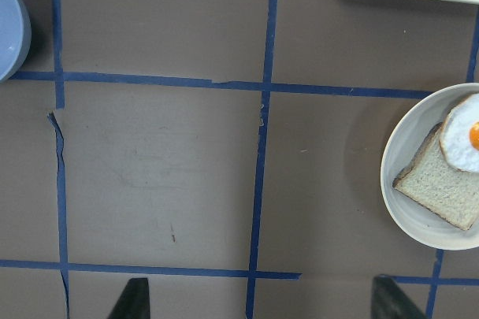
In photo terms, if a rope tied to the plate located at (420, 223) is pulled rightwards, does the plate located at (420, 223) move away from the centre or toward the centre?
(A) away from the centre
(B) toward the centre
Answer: A
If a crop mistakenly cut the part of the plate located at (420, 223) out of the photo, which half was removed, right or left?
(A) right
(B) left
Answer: A
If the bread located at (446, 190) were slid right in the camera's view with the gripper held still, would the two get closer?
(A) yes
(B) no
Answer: B
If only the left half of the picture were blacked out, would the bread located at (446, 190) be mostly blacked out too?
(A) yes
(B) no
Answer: B
